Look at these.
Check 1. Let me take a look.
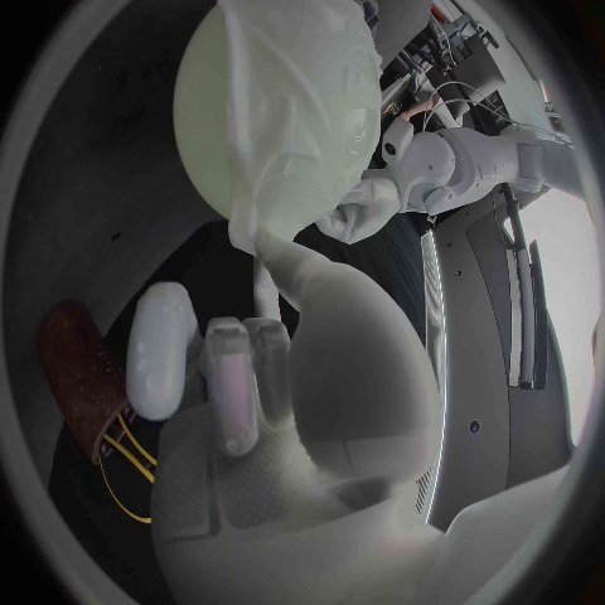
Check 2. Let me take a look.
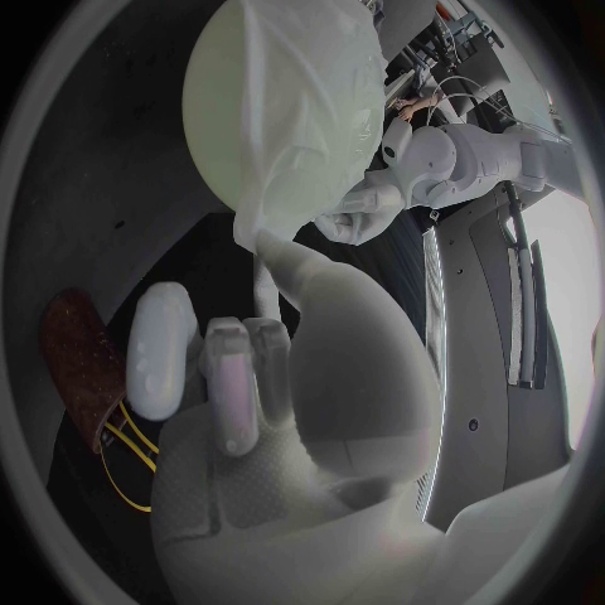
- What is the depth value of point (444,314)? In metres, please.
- 1.37 m
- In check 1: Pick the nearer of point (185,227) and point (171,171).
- point (171,171)
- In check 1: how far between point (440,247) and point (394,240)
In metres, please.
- 1.02 m
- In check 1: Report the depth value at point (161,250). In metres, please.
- 0.20 m
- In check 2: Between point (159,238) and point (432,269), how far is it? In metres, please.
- 2.54 m
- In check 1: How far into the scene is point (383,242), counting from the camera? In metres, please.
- 1.41 m
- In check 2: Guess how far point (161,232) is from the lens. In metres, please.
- 0.19 m
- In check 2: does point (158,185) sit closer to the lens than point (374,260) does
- yes
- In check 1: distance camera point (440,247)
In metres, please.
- 1.86 m
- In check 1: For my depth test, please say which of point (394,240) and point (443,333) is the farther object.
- point (394,240)
